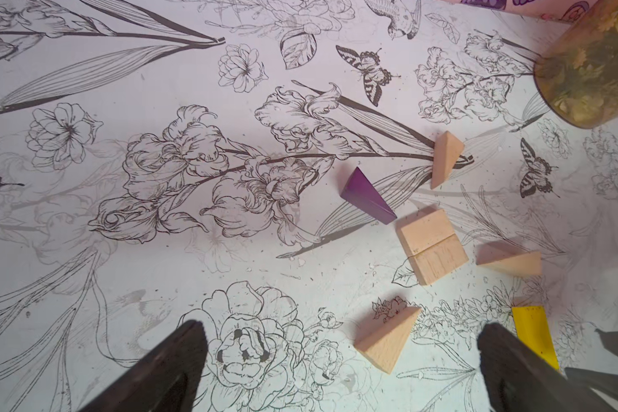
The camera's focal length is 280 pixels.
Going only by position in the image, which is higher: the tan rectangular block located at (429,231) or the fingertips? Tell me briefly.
In the image, the tan rectangular block located at (429,231) appears higher than the fingertips.
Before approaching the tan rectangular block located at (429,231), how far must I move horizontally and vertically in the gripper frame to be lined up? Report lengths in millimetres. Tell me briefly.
You'd move 91 millimetres right and 98 millimetres down.
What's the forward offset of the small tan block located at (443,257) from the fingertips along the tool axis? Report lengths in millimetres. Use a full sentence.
For the fingertips to be even with the small tan block located at (443,257), the arm must advance 169 millimetres.
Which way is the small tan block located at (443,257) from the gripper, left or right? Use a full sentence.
With the gripper as reference, the small tan block located at (443,257) sits to the right.
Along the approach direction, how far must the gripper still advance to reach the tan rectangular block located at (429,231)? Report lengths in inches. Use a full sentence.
In the pointing direction, the distance still to close between the jaws and the tan rectangular block located at (429,231) is 7.3 inches.
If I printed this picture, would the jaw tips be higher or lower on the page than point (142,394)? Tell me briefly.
In the picture, the jaw tips appear higher than point (142,394).
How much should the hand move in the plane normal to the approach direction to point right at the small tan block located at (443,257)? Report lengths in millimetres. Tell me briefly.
Move the gripper 104 millimetres right and 117 millimetres down.
